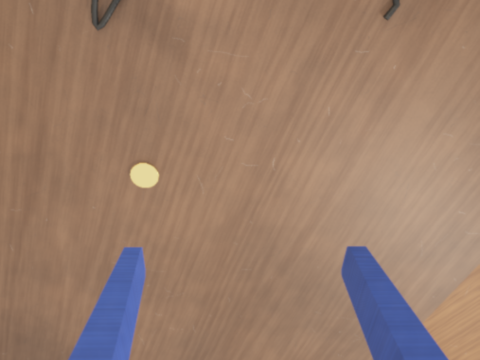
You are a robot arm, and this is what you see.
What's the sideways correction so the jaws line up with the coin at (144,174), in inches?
Left 2.3 in.

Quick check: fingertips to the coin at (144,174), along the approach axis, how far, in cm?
8.8 cm.

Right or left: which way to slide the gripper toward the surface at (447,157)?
Right.

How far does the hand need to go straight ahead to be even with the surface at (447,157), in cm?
8.9 cm.

